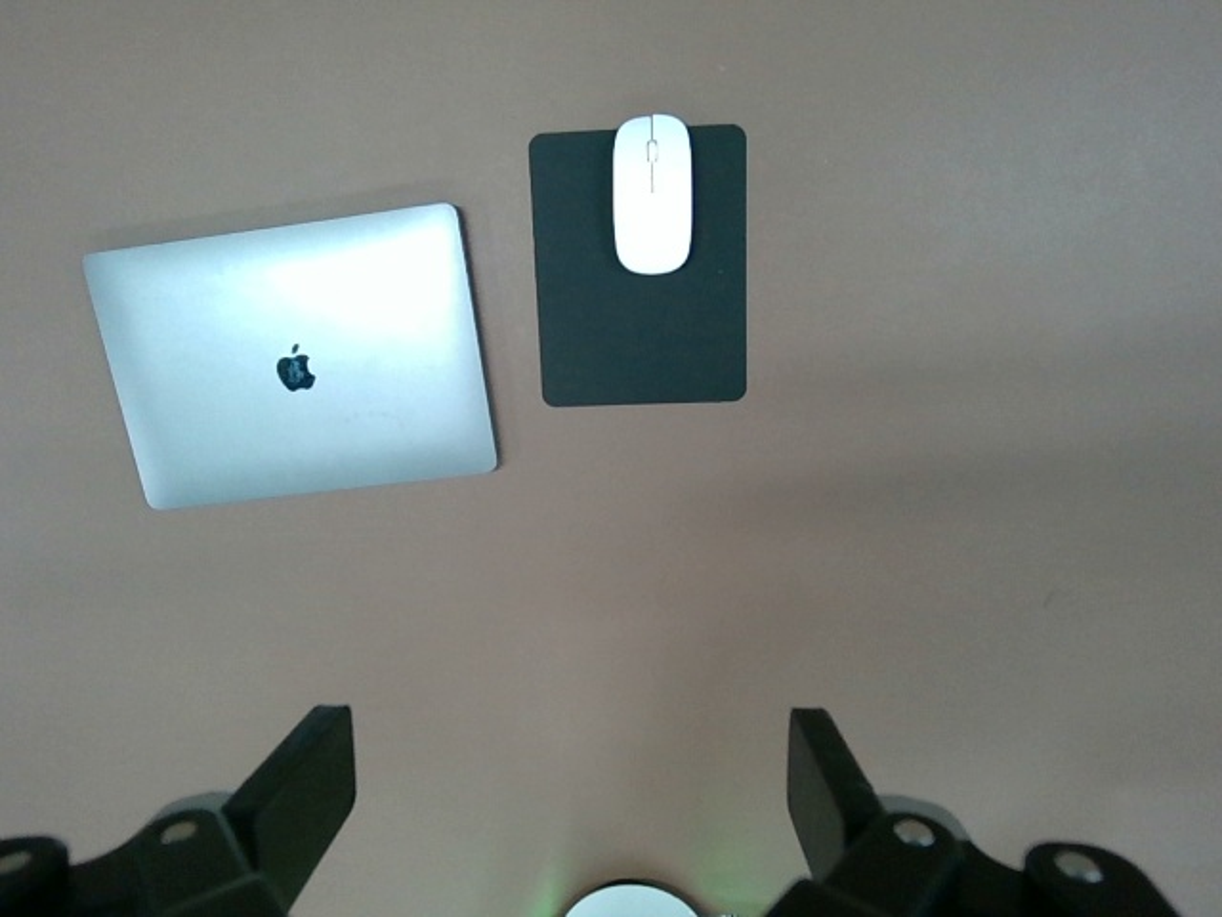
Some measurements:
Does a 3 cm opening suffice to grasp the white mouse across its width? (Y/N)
N
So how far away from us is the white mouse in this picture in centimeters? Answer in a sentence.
From the lens, the white mouse is about 54.3 cm away.
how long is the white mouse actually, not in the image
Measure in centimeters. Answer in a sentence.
Judging from the image, the white mouse is about 11.3 cm long.
